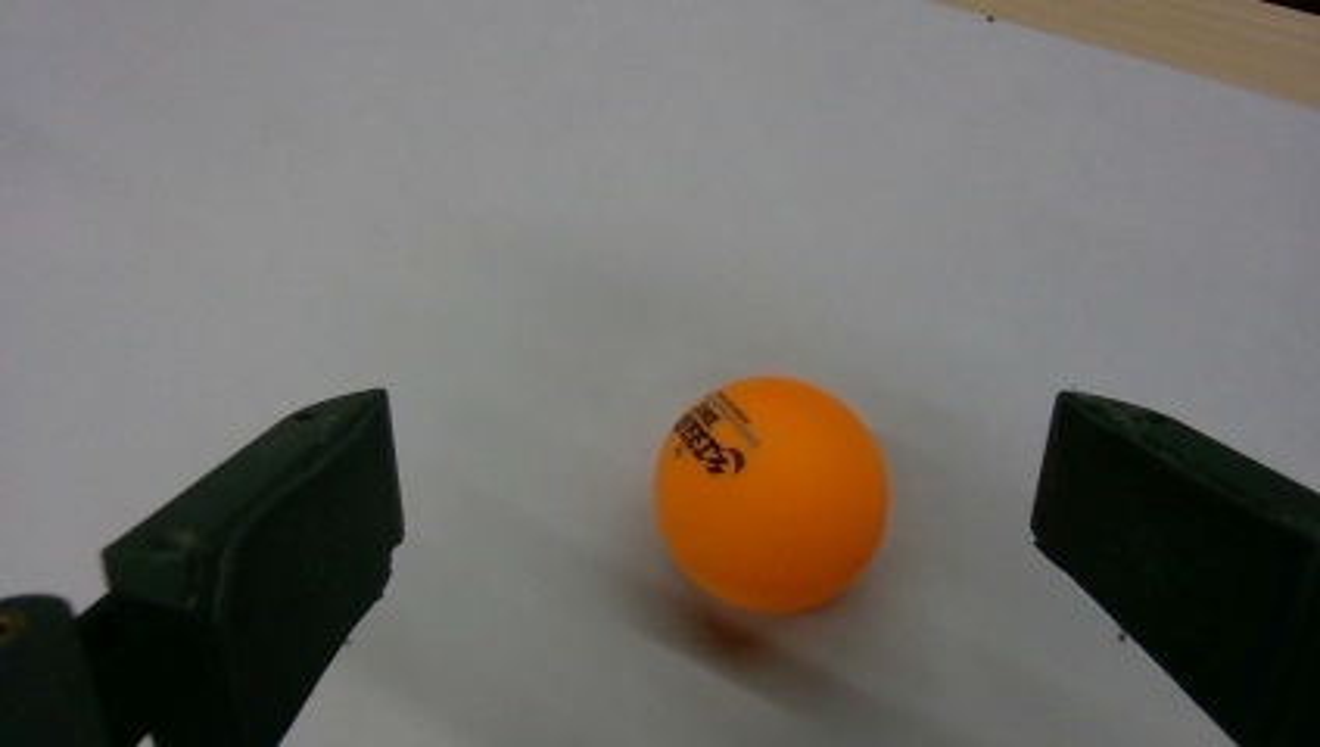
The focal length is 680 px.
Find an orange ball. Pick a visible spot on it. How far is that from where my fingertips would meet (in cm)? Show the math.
Where the fingertips would meet: pixel (712, 412), depth: about 11.2 cm
Orange ball: pixel (773, 483), depth: about 10.1 cm
Forward = object depth - fingertip depth = 10.1 - 11.2 = -1.1 cm
Right of the fingertips: about 0.8 cm
Down from the fingertips: about 1.0 cm
Total distance = sqrt(forward^2 + right^2 + down^2) = sqrt((-1.1)^2 + 0.8^2 + 1.0^2) = 1.7 cm
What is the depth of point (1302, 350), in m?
0.155
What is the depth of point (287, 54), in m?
0.208
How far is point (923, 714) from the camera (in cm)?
12.0
